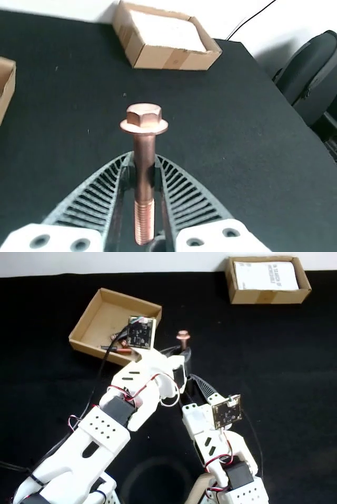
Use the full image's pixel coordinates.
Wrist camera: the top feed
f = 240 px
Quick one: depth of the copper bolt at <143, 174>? 11.2 centimetres
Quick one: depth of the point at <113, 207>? 8.4 centimetres
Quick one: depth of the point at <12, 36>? 31.4 centimetres
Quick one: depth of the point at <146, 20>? 39.4 centimetres
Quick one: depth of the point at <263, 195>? 37.2 centimetres
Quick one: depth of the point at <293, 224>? 36.7 centimetres
